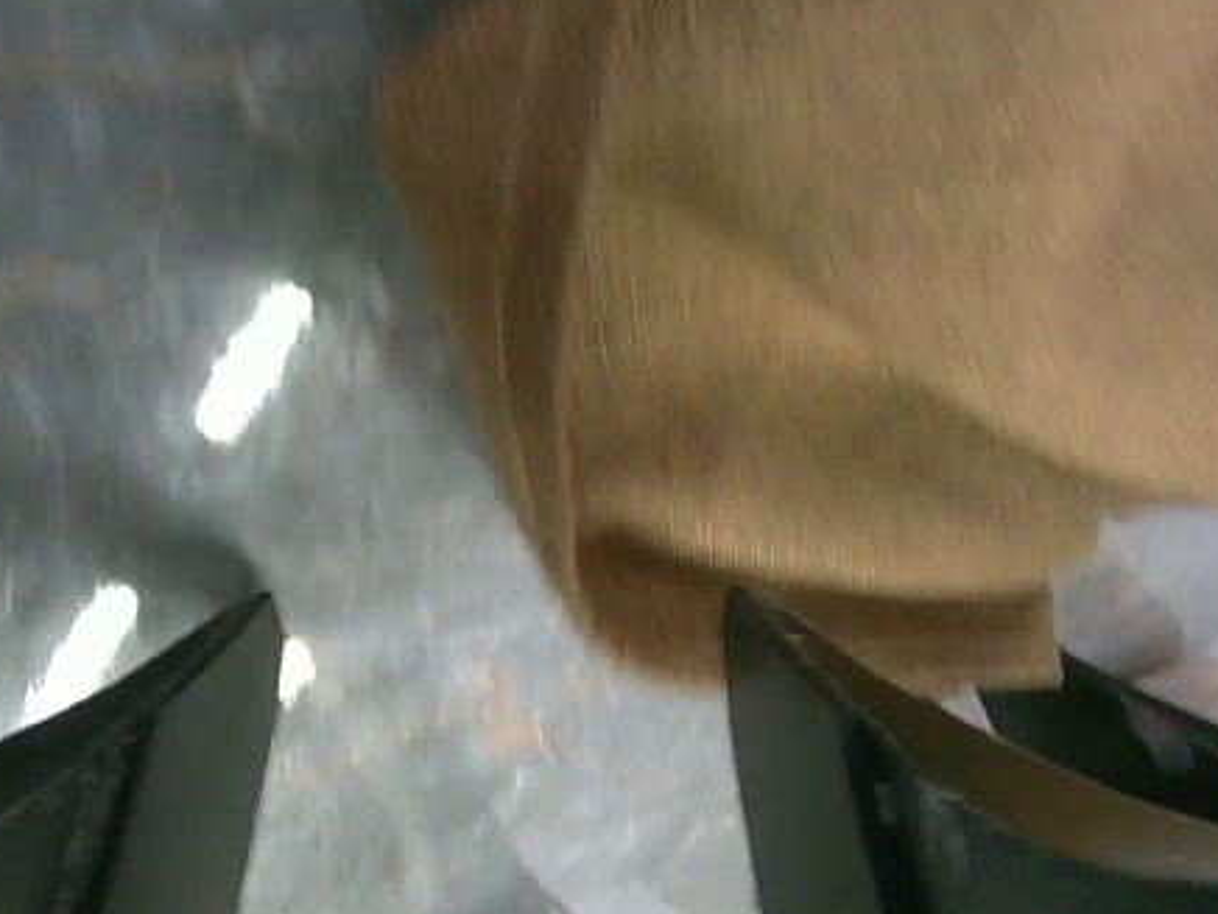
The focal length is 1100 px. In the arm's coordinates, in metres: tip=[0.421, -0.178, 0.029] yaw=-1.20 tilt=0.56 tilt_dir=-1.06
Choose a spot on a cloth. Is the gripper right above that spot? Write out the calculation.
Cloth: pixel (895, 191)
Going straight down, the gripper lands at: (435, 538)
Offset right in the image ≈ 0.044 m
Offset up in the image ≈ 0.057 m
Image right, in the arm's axes = (cos(yaw), sin(yaw)) = (cos(-1.20), sin(-1.20)) = (0.362, -0.932)
Image up, in the arm's axes = (-sin(yaw), cos(yaw)) = (0.932, 0.362)
Move = offset right · image right + offset up · image up = 0.044 · (0.362, -0.932) + 0.057 · (0.932, 0.362) = (0.069, -0.020) m
Goal = tip + move = (0.421, -0.178) + (0.069, -0.020) = (0.490, -0.198) m
Distance to move = √(0.069² + (-0.020)²) = 0.072 m
Lined up (within 0.02 m)? 0.072 ≥ 0.02, so no
